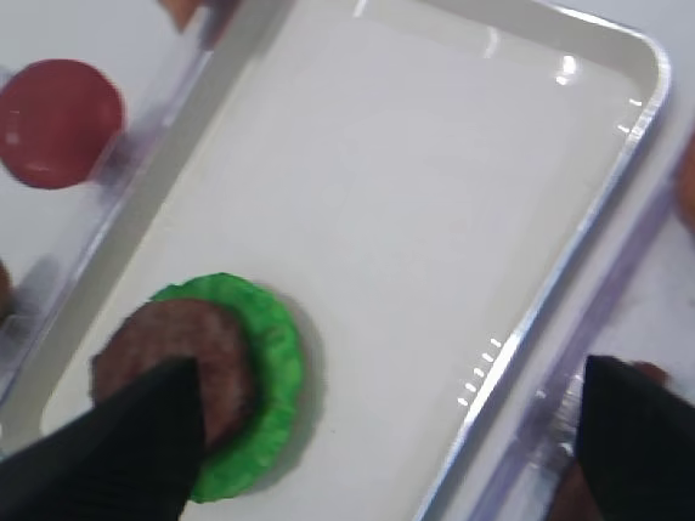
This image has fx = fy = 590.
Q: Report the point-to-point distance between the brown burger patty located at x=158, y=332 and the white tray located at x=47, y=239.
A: 157 mm
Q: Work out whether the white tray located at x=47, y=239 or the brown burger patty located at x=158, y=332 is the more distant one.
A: the white tray
